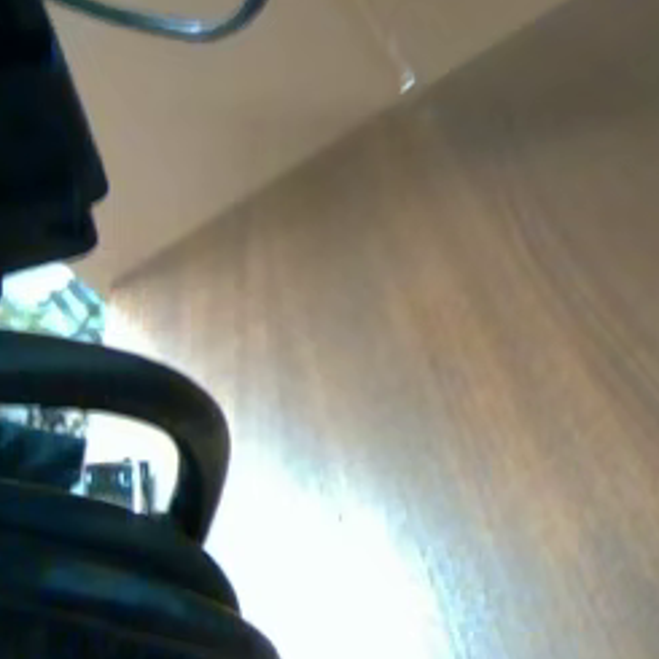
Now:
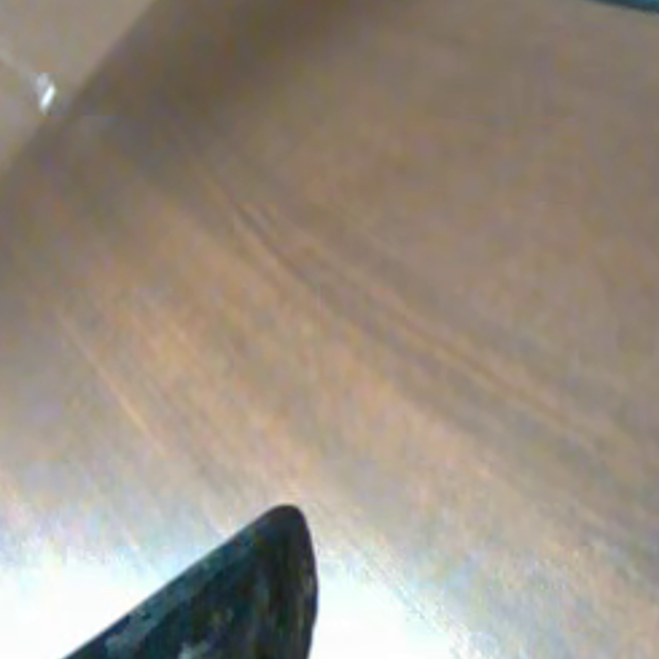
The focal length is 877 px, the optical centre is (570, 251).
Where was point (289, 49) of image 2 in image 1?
[583, 104]
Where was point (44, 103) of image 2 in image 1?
[404, 88]
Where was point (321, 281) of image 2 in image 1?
[549, 268]
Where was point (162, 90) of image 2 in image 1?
[485, 104]
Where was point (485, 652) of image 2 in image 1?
[569, 519]
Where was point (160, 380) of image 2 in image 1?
[422, 297]
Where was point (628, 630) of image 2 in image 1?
out of view
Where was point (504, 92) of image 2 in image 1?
out of view
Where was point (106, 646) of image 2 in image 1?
on the gripper
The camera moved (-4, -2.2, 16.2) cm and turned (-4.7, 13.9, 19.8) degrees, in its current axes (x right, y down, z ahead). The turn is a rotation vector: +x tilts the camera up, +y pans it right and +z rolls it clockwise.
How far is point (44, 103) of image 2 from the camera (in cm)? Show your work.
In image 1: (404, 88)
Lens distortion: small
Without the rotation = (404, 88) rotated by (4.7, -13.9, -19.8) degrees = (102, 108)
Shift in x = 102 - 44 = 58 px
Pixels from centre = 102 - 570 = -468 px
Depth = (focal length × move right - pixels from centre × move ahead) / shift = (877 × (-4) - (-468) × 16.2) / 58 = (-3508 - (-7581.6)) / 58 = 4073.6 / 58 = 70.2 cm
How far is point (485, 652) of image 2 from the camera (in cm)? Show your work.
In image 1: (569, 519)
Lens distortion: small
Without the rotation = (569, 519) rotated by (4.7, -13.9, -19.8) degrees = (438, 468)
Shift in y = 468 - 652 = -184 px
Pixels from centre = 468 - 251 = 217 px
Depth = (focal length × move down - pixels from centre × move ahead) / shift = (877 × (-2.2) - 217 × 16.2) / (-184) = (-1929.4 - 3515.4) / (-184) = -5444.8 / (-184) = 29.6 cm
